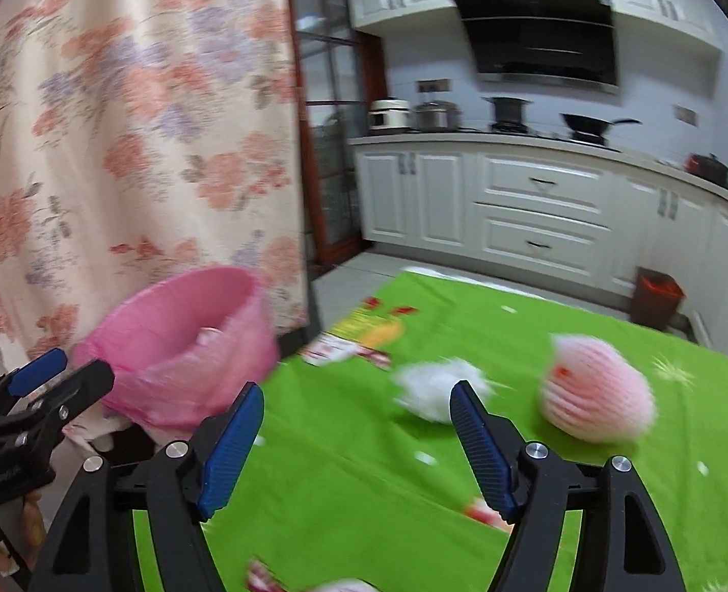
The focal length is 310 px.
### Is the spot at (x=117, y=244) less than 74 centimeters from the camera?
yep

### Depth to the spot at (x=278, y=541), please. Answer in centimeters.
~16.0 centimeters

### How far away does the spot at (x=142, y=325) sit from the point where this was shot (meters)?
~0.370 meters

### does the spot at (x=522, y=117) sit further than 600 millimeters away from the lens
yep

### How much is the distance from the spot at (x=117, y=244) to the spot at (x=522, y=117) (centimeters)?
~183.7 centimeters

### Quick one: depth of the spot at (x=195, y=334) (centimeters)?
~44.0 centimeters

